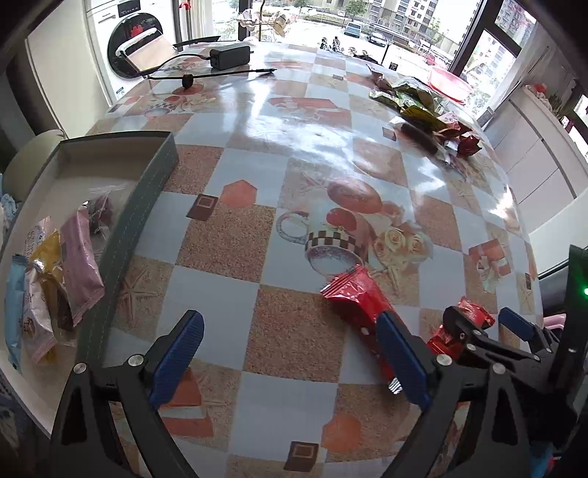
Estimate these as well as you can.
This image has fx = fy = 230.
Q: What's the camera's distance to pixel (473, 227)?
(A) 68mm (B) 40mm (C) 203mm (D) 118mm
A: C
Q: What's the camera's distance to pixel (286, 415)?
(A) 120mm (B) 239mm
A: A
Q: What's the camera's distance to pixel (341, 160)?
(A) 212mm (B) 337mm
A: A
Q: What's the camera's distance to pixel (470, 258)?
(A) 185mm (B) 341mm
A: A
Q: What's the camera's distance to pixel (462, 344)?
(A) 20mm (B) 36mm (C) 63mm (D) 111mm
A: D
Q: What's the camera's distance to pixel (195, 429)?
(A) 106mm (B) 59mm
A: A
